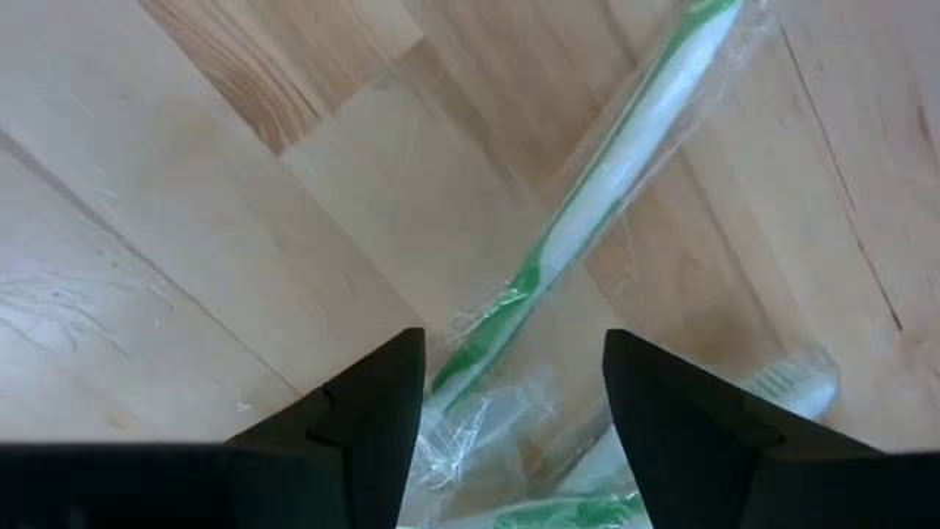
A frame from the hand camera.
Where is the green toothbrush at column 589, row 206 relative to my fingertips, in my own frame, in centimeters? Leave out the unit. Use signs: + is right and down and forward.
1.9, -2.8, 2.2
